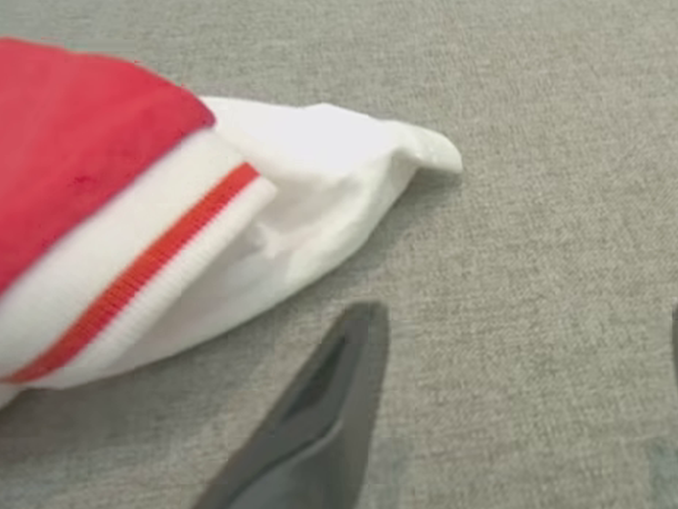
1. From this vantage point, how far off is the point at 500,138 (centimetres)?
~17.0cm.
2. By what amount is the point at 576,16 deeper than the point at 86,344 (centimetres)?
~9.7cm.
3. How far does the point at 500,138 sit from the point at 76,265 (centimetres)?
~10.0cm.
4. depth of the point at 103,78
Answer in centimetres.
~13.0cm.
5. Is the point at 363,265 less than 9cm away from where the picture was taken? Yes or no?
No.
6. Camera distance of the point at 76,265 (centimetres)?
~11.2cm.
7. Find the distance between the point at 47,193 and the camera. Answer in centimetres.
~11.5cm.
